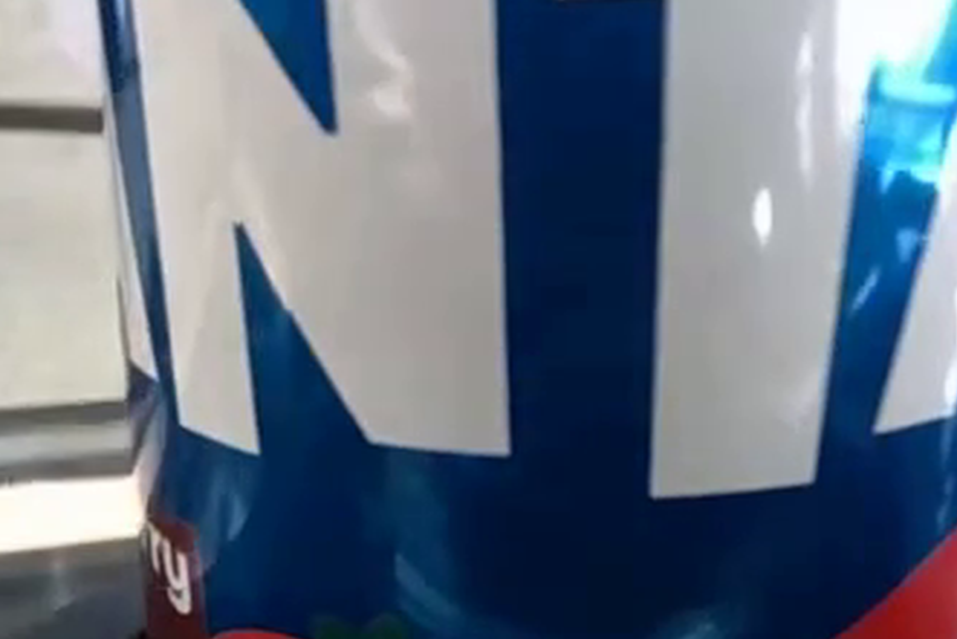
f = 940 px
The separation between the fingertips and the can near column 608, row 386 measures 6.2cm.
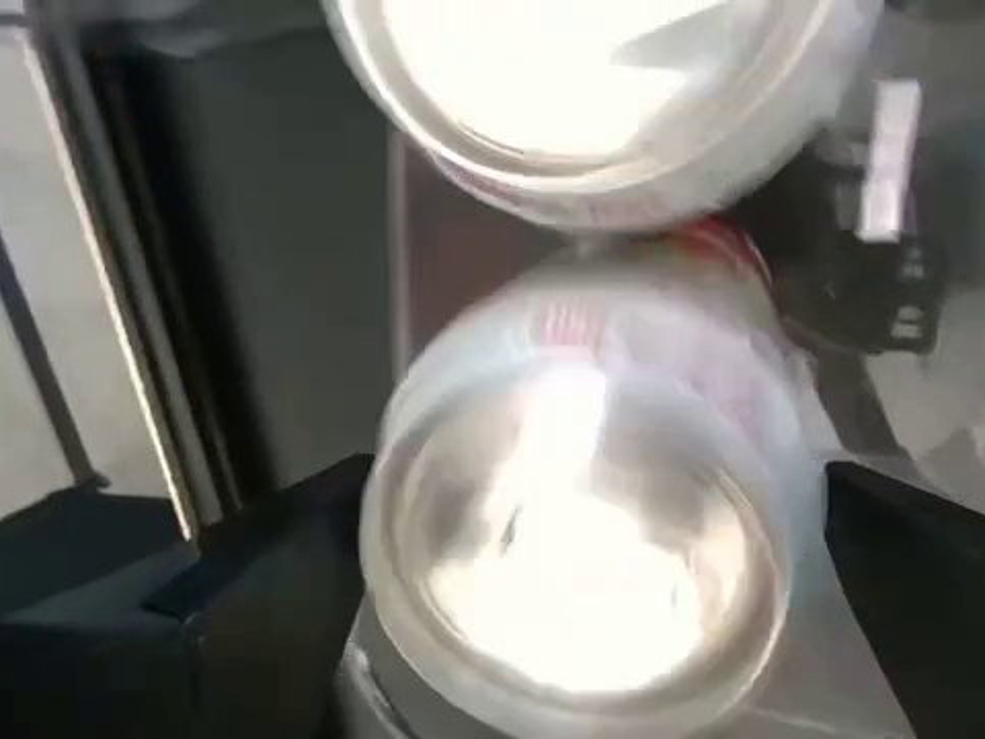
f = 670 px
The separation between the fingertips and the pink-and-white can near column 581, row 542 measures 2.8cm.
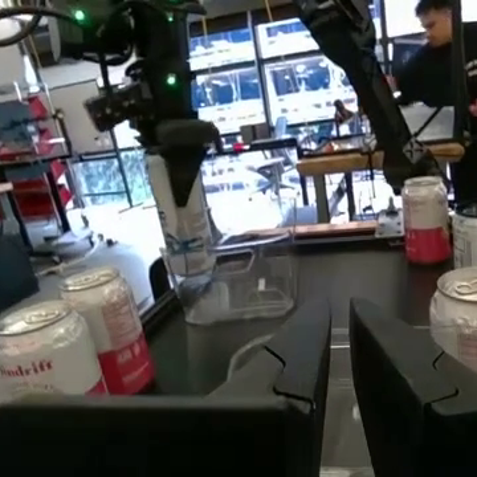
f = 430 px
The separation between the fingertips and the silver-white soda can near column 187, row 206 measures 43.0cm.
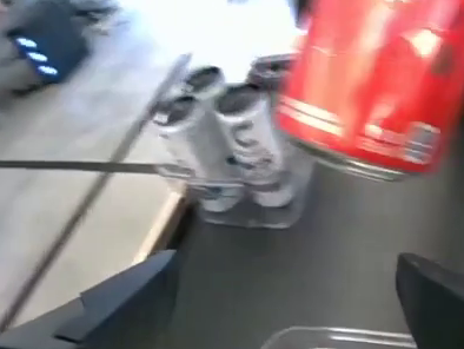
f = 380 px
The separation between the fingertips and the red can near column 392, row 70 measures 8.4cm.
